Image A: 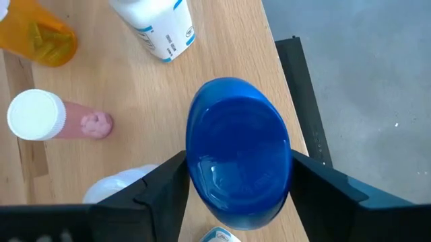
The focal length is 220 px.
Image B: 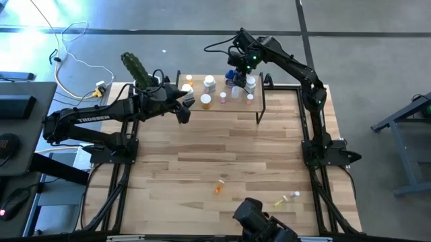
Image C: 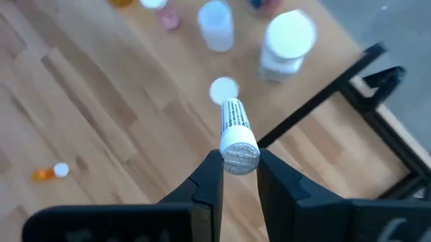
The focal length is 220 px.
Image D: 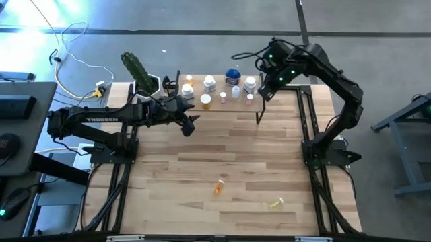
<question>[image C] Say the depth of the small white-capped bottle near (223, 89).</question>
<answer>about 8.0 inches</answer>
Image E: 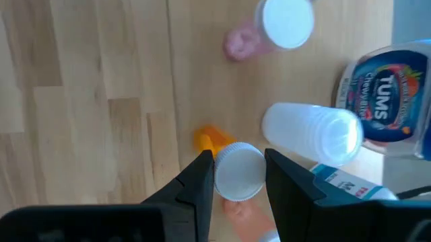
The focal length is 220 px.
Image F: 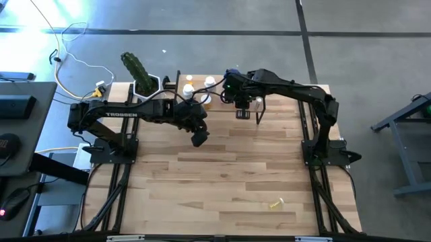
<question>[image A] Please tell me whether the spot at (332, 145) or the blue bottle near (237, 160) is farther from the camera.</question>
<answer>the spot at (332, 145)</answer>
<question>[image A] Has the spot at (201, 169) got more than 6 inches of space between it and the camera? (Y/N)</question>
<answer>N</answer>
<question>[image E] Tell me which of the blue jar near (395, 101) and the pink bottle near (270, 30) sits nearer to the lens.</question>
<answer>the pink bottle</answer>
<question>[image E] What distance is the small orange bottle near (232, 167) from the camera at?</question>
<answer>about 3.8 inches</answer>
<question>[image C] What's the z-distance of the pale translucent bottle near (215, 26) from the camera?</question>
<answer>about 8.2 inches</answer>
